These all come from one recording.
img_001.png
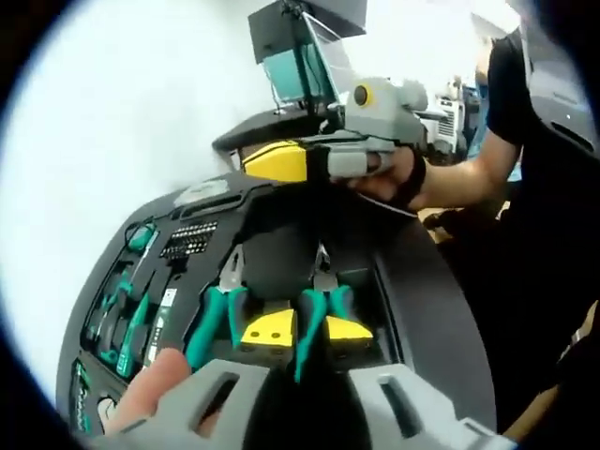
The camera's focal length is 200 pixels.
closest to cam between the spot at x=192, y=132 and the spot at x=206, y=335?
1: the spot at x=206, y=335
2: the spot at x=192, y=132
1
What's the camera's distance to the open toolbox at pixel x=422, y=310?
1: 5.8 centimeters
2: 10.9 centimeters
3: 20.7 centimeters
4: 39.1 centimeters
2
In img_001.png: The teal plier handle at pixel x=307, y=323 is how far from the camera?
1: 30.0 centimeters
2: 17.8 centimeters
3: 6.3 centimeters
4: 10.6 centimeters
4
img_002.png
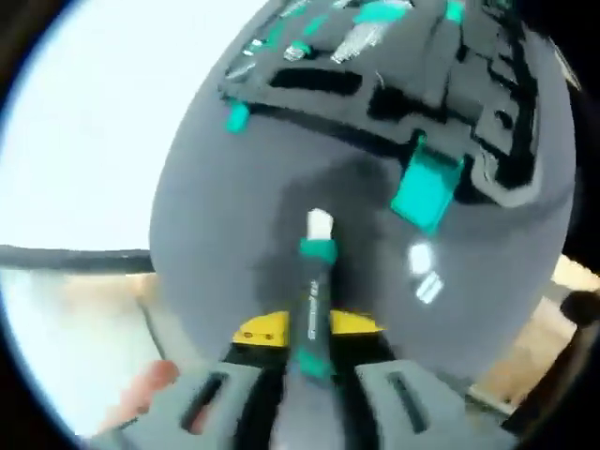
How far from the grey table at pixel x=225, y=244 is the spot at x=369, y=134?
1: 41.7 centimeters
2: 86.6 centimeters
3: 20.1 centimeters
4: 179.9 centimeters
3
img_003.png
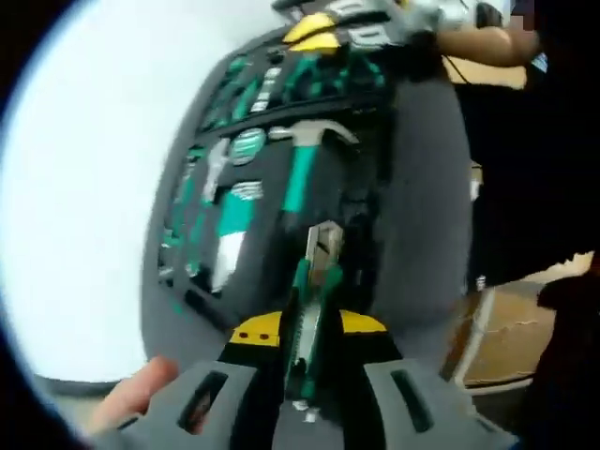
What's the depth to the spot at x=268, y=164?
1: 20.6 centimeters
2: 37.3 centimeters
1
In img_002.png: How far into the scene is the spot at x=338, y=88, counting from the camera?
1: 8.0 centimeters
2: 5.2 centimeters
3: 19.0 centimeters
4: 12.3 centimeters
4
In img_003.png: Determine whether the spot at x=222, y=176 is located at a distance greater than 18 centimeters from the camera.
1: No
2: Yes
2
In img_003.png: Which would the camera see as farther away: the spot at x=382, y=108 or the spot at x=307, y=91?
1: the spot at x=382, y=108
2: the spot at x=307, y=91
2
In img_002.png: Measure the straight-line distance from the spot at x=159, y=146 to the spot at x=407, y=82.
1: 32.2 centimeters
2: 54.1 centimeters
2
